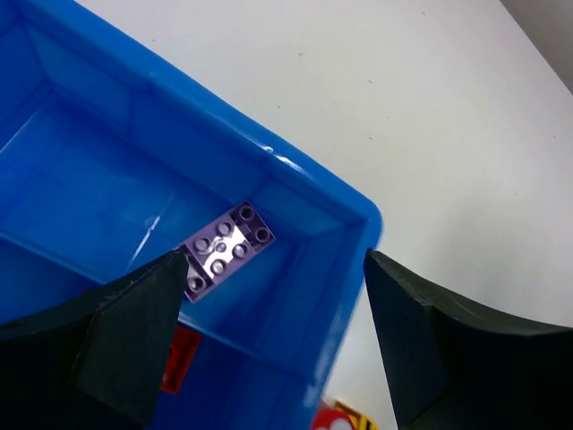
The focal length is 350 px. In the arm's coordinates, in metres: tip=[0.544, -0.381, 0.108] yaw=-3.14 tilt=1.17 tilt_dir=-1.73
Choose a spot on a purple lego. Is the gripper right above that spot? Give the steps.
Purple lego: pixel (227, 242)
Where the gripper would land: (232, 277)
Offset right in the image ≈ -0.008 m
Offset up in the image ≈ 0.018 m
Image right, in the arm's axes = (cos(yaw), sin(yaw)) = (cos(-3.14), sin(-3.14)) = (-1.000, -0.002)
Image up, in the arm's axes = (-sin(yaw), cos(yaw)) = (0.002, -1.000)
Move = offset right × image right + offset up × image up = -0.008 × (-1.000, -0.002) + 0.018 × (0.002, -1.000) = (0.008, -0.018) m
New position = tip + move = (0.544, -0.381) + (0.008, -0.018) = (0.552, -0.399) m
Length of the move = √(0.008² + (-0.018)²) = 0.01970 m
Lined up (within 0.02 m)? 0.01970 < 0.02, so yes
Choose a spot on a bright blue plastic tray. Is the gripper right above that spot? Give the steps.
Bright blue plastic tray: pixel (122, 156)
Where the gripper would land: (232, 277)
Offset right in the image ≈ -0.071 m
Offset up in the image ≈ 0.069 m
Image right, in the arm's axes = (cos(yaw), sin(yaw)) = (cos(-3.14), sin(-3.14)) = (-1.000, -0.002)
Image up, in the arm's axes = (-sin(yaw), cos(yaw)) = (0.002, -1.000)
Move = offset right × image right + offset up × image up = -0.071 × (-1.000, -0.002) + 0.069 × (0.002, -1.000) = (0.071, -0.069) m
New position = tip + move = (0.544, -0.381) + (0.071, -0.069) = (0.615, -0.450) m
Length of the move = √(0.071² + (-0.069)²) = 0.099 m
Lined up (within 0.02 m)? 0.099 ≥ 0.02, so no
